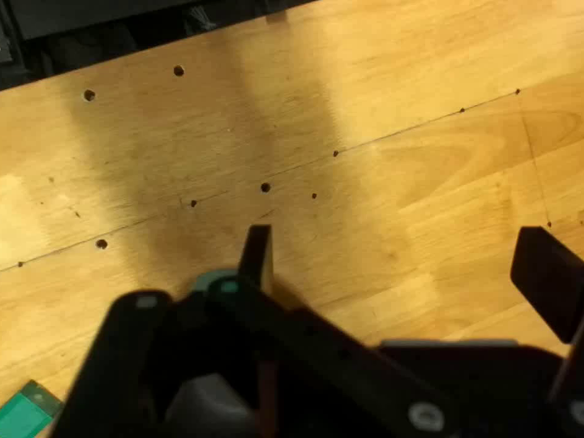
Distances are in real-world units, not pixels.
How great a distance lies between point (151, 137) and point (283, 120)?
0.124 m

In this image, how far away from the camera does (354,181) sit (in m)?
0.445

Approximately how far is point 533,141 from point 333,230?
0.767 ft

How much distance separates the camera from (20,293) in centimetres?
42.5

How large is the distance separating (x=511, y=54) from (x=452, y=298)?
0.261 metres

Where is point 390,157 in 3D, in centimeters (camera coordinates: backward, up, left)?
(-44.6, 6.2, -9.9)

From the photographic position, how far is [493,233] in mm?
466

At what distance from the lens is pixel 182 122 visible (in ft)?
1.393

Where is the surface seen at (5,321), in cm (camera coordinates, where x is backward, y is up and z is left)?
(-42.7, -9.5, 26.4)

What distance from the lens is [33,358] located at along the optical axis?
434 mm

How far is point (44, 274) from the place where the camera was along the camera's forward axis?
42.6cm

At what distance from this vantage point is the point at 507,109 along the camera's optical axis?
45.4 cm

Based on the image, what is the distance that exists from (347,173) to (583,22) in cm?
29.9

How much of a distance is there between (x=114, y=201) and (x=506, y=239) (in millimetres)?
399

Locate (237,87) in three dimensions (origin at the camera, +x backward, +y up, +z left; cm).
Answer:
(-42.5, 12.4, 5.1)

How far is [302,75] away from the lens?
0.429 metres

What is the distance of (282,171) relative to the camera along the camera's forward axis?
1.436 ft

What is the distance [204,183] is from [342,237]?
14.6 centimetres
